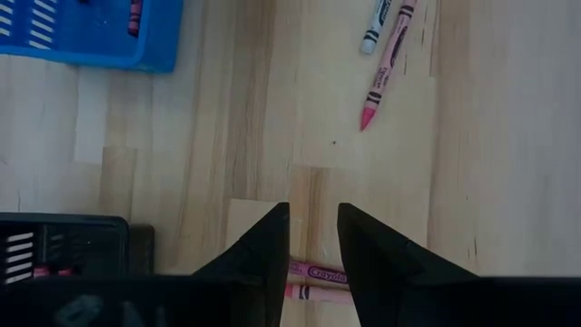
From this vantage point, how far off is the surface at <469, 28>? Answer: The camera is 7.6 in from the surface at <469, 28>.
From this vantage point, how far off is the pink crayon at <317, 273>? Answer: The camera is 7.6 in from the pink crayon at <317, 273>.
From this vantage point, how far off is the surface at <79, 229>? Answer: The camera is 8.2 in from the surface at <79, 229>.
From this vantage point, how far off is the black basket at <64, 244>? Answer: The camera is 8.3 in from the black basket at <64, 244>.
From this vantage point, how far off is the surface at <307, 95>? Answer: The camera is 7.9 in from the surface at <307, 95>.
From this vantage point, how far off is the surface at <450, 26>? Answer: The camera is 7.7 in from the surface at <450, 26>.
